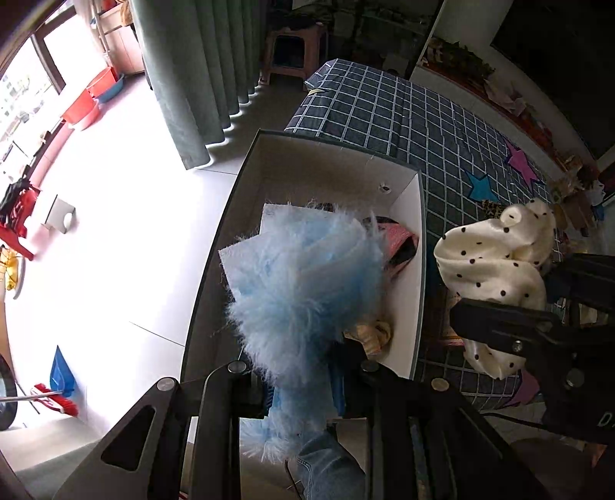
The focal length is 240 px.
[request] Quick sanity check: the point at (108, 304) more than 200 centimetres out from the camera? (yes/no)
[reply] no
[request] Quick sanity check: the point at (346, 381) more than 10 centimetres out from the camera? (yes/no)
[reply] no
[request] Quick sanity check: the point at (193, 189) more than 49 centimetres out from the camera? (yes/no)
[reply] yes
